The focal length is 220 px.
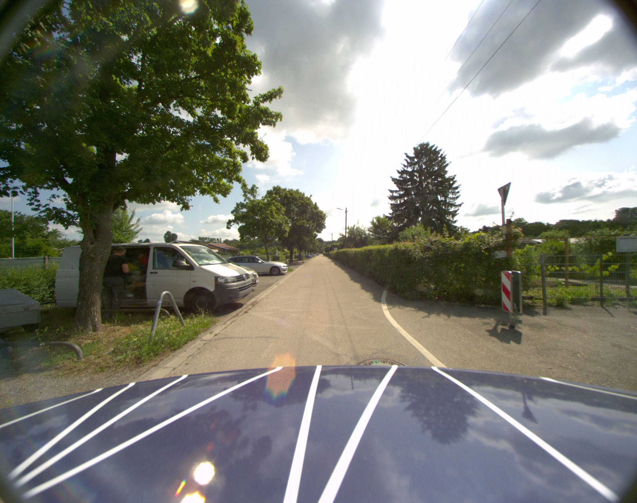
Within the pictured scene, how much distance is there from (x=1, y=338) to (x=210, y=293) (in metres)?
3.21

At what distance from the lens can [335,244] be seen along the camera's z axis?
75234 mm

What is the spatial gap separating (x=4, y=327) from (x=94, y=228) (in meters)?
2.06

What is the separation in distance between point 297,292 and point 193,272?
15.1 ft

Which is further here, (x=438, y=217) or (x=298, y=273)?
(x=438, y=217)

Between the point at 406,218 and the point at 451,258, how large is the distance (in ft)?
102

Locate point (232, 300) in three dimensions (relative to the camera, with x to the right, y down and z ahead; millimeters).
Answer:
(-2234, 1204, 5730)

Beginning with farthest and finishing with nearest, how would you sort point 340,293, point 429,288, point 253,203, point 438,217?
1. point 438,217
2. point 253,203
3. point 340,293
4. point 429,288

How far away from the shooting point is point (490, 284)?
5.67 meters

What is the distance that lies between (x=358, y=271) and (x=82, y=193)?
552 inches

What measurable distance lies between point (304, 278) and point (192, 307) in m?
9.07

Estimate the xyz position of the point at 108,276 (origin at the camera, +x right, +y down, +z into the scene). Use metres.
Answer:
(-4.86, 0.52, 5.16)

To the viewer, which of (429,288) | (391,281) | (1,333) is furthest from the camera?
(391,281)

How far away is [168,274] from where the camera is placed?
6.27 metres

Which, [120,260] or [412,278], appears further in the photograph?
[412,278]

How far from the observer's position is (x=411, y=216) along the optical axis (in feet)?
96.4

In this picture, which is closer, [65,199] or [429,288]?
[65,199]

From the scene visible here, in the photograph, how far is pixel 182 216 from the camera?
4317mm

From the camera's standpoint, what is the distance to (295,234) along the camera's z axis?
28.6 metres

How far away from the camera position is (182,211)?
4.33 meters

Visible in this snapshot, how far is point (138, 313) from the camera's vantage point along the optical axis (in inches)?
220

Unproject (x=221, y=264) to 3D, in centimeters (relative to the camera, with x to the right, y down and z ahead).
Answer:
(-308, 33, 699)

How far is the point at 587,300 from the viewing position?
17.9 feet
